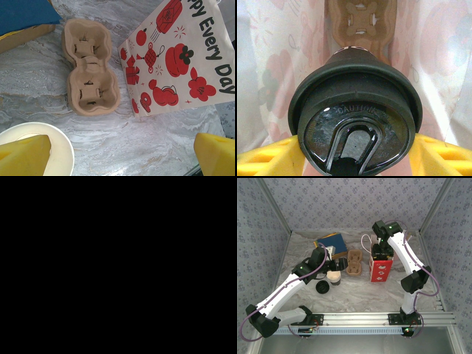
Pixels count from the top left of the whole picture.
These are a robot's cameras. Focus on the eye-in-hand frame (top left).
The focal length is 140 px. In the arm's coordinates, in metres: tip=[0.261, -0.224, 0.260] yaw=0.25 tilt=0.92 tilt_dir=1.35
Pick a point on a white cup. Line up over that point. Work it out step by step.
White cup: at (62, 147)
Going straight down, the gripper lands at: (60, 139)
Offset right in the picture ≈ -0.016 m
Offset up in the picture ≈ -0.008 m
Picture right, in the arm's axes = (cos(yaw), sin(yaw)) = (cos(0.25), sin(0.25)) = (0.969, 0.247)
Picture up, in the arm's axes = (-sin(yaw), cos(yaw)) = (-0.247, 0.969)
Move = offset right × picture right + offset up × picture up = -0.016 × (0.969, 0.247) + (-0.008) × (-0.247, 0.969) = (-0.014, -0.012) m
New position = tip + move = (0.261, -0.224) + (-0.014, -0.012) = (0.247, -0.236) m
Length of the move = √((-0.014)² + (-0.012)²) = 0.018 m
Lined up before the move (within 0.02 m)? 0.018 < 0.02, so yes
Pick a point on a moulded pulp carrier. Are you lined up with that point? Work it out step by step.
Moulded pulp carrier: at (90, 70)
Going straight down, the gripper lands at: (60, 139)
Offset right in the picture ≈ 0.032 m
Offset up in the picture ≈ 0.137 m
Picture right, in the arm's axes = (cos(yaw), sin(yaw)) = (cos(0.25), sin(0.25)) = (0.969, 0.247)
Picture up, in the arm's axes = (-sin(yaw), cos(yaw)) = (-0.247, 0.969)
Move = offset right × picture right + offset up × picture up = 0.032 × (0.969, 0.247) + 0.137 × (-0.247, 0.969) = (-0.003, 0.141) m
New position = tip + move = (0.261, -0.224) + (-0.003, 0.141) = (0.258, -0.083) m
Length of the move = √((-0.003)² + 0.141²) = 0.141 m
Lined up (within 0.02 m)? 0.141 ≥ 0.02, so no
